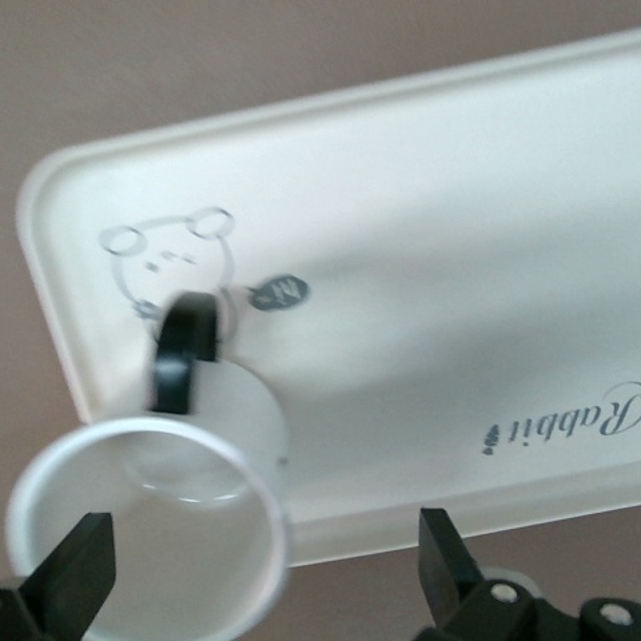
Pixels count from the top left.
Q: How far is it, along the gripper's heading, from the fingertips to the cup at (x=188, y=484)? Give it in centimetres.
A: 9.5
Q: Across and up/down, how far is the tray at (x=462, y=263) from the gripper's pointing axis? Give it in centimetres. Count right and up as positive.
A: 8.5, 8.4
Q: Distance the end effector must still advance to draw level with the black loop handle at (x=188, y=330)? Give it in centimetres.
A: 2.3
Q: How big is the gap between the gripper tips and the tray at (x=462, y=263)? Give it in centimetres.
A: 14.7
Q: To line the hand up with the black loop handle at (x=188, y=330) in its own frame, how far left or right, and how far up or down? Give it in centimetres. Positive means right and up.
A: -2.9, 5.9
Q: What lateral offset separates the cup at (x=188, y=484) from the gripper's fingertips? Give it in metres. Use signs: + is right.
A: -0.047
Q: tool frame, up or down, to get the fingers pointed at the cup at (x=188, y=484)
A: down
